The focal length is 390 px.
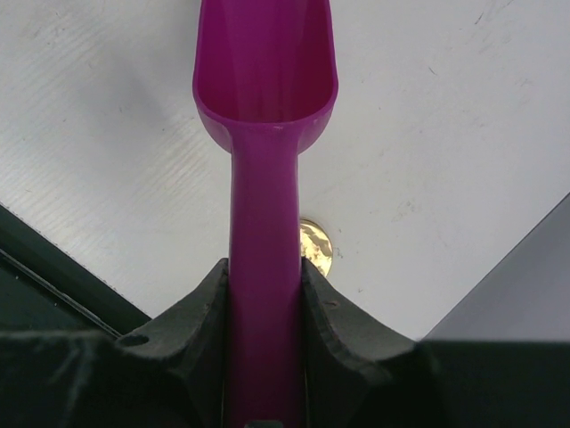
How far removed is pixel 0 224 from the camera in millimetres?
262

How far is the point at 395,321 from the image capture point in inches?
18.48

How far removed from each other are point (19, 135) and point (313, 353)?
0.850ft

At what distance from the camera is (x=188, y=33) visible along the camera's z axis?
0.897 feet

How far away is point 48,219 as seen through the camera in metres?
0.27

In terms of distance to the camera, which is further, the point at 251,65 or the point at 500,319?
the point at 500,319

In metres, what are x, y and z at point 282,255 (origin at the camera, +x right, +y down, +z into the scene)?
(-0.001, 0.013, 0.120)

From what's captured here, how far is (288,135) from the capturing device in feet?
0.45

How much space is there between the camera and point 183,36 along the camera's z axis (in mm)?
273

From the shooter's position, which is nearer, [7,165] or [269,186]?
[269,186]

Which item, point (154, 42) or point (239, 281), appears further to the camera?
point (154, 42)

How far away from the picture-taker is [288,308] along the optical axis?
4.49 inches

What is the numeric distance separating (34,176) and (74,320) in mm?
122

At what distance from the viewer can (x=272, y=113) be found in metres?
0.16

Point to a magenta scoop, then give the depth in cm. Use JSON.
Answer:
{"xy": [265, 80], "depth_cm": 16.5}

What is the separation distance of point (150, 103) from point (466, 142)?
0.33m

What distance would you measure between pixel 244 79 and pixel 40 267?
228 millimetres

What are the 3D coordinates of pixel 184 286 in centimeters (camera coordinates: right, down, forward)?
(-8.9, 6.4, 33.7)
